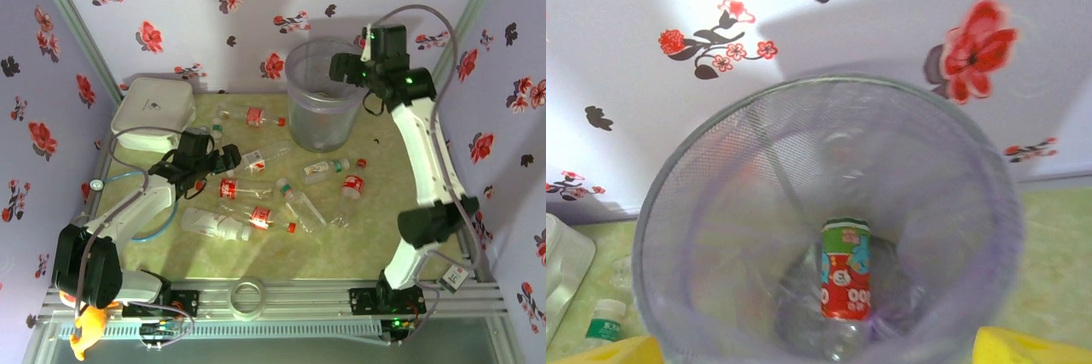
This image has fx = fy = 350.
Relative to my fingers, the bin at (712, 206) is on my left.
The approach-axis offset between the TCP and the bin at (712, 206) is 21.7 cm.
